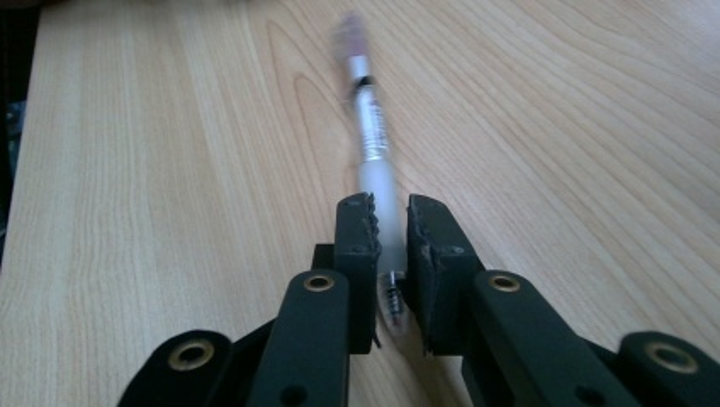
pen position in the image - (x=371, y=144)
